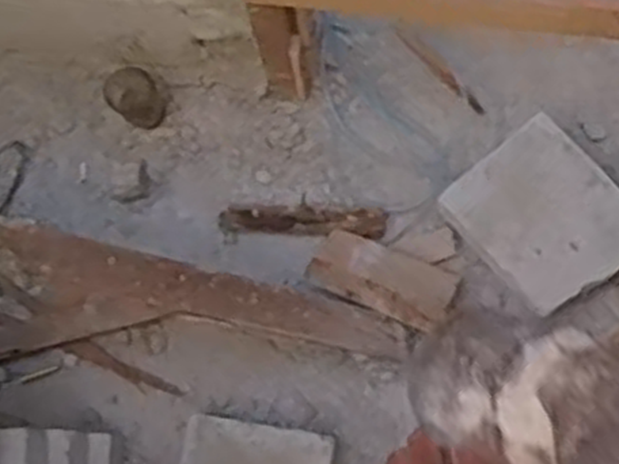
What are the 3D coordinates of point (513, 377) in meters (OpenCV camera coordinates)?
(0.035, 0.025, 0.162)

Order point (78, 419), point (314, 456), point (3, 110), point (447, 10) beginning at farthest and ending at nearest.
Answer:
1. point (3, 110)
2. point (78, 419)
3. point (314, 456)
4. point (447, 10)

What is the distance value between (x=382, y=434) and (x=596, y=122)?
1.884 feet

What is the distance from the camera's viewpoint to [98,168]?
4.905ft

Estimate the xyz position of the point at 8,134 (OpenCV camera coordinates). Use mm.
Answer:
(-460, -148, 1528)

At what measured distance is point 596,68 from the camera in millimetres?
1447

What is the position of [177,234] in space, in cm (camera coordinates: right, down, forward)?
(-19.6, 0.4, 145.5)

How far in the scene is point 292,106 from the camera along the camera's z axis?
1469mm

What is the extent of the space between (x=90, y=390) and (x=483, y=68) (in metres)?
0.754

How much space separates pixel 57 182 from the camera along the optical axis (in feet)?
4.924

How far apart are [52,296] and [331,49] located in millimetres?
550

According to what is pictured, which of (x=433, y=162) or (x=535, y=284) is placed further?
(x=433, y=162)

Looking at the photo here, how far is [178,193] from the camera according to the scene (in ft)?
4.825

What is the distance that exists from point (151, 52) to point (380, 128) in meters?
0.353

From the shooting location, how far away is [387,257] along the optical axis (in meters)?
1.330

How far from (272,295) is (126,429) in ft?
1.109

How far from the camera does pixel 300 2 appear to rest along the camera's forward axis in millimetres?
1174

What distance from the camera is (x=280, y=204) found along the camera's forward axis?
1443mm

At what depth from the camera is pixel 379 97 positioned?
1.464 m

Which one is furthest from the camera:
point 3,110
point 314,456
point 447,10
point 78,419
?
point 3,110

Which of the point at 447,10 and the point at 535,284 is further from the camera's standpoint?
the point at 535,284

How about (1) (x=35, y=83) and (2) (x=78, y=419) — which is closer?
(2) (x=78, y=419)

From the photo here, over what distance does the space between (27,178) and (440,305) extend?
0.665m
